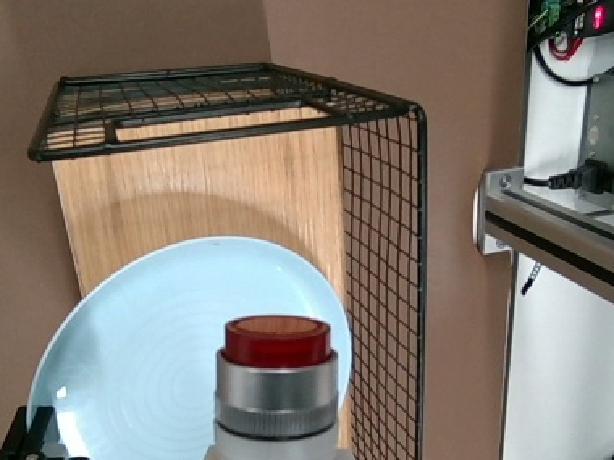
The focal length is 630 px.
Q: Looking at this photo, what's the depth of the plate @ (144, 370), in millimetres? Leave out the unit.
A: 319
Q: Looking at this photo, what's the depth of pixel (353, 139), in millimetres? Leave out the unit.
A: 463
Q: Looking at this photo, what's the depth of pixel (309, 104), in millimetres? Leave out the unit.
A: 301
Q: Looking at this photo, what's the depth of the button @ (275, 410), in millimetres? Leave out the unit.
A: 125
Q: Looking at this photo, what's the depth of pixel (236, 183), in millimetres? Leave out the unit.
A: 347
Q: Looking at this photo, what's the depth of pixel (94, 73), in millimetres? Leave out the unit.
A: 459
